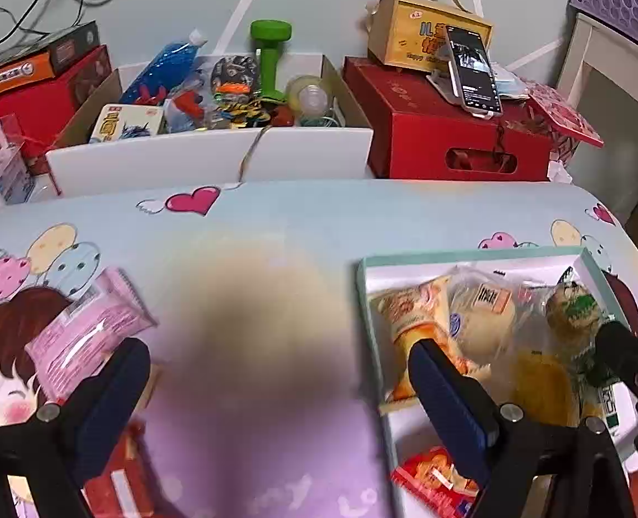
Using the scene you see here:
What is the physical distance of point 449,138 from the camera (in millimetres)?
440

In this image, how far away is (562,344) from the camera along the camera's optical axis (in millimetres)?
213

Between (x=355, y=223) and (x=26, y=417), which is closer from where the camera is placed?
(x=26, y=417)

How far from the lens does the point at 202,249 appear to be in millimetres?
288

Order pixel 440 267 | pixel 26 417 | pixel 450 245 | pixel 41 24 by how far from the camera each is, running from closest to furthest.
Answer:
pixel 26 417 → pixel 440 267 → pixel 450 245 → pixel 41 24

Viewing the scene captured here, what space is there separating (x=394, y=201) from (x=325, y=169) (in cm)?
9.6

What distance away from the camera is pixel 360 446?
0.658ft

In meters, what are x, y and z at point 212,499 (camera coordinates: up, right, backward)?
(-0.150, -0.060, -0.165)

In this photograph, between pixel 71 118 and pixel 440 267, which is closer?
pixel 440 267

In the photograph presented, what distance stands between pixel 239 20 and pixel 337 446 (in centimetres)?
64.8

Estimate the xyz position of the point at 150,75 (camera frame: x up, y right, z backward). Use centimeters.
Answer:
(31.6, -27.9, -46.8)

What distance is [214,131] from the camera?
347 millimetres

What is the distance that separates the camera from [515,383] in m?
0.21

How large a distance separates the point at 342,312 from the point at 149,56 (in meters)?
0.60

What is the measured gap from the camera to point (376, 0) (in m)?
0.47

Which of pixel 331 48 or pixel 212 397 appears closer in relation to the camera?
pixel 212 397

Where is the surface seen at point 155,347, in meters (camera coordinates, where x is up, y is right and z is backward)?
(-0.066, -0.119, -0.225)

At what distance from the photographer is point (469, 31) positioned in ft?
1.45

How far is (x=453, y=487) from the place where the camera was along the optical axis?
0.15 metres

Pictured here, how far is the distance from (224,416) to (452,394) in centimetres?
16.7

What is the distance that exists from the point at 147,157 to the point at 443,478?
40.9 cm

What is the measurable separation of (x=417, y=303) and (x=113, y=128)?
45.6cm

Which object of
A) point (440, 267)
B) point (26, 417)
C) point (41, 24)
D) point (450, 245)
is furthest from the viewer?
point (41, 24)
